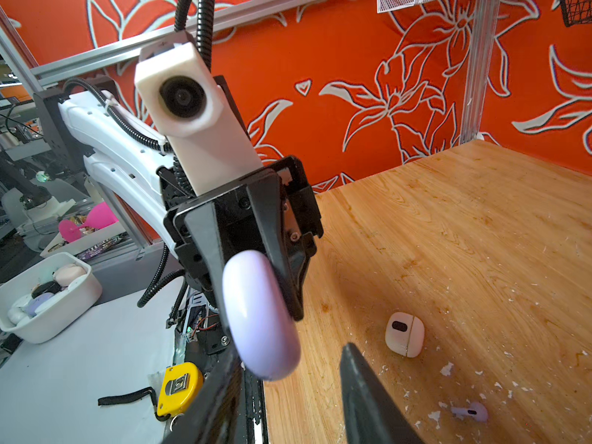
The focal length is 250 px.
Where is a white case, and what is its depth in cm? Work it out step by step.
Location: (404, 334)
Edge pixels: (400, 354), (410, 314)
Size in pixels = sqrt((410 - 400)^2 + (354 - 314)^2) = 41 px
True size ≈ 5.1 cm
Distance = focal length * true size / size in pixels = 250 * 5.1 / 41 = 31.1 cm
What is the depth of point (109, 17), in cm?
49.6
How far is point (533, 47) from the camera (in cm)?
56.2
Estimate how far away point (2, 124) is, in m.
0.630
